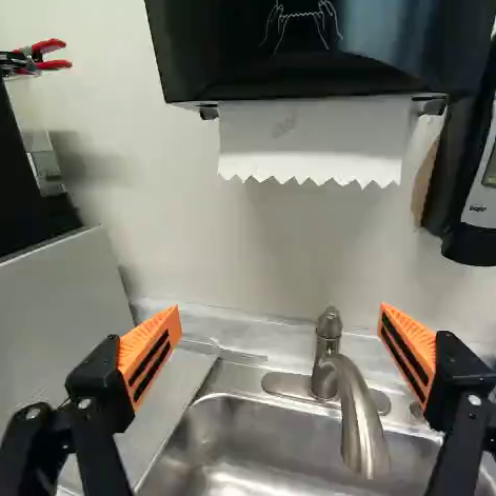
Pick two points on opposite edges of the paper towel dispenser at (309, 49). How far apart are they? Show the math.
True span ≈ 28.4 cm
Opposite edges: (155, 49), (488, 49)
Span in pixels = 488 - 155 = 333 px
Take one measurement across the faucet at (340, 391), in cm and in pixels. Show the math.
True span ≈ 23.0 cm
Opposite edges: (315, 328), (375, 478)
Span in pixels = sqrt((375 - 315)^2 + (478 - 328)^2) = 162 px
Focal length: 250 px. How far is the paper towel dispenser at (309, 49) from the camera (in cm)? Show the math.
Depth = focal length * true span / span in pixels = 250 * 28.4 / 333 = 21.3 cm
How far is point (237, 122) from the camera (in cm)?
27.2
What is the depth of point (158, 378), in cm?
55.7
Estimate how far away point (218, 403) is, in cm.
52.3
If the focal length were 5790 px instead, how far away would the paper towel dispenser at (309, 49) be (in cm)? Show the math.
Depth = focal length * true span / span in pixels = 5790 * 28.4 / 333 = 493.8 cm
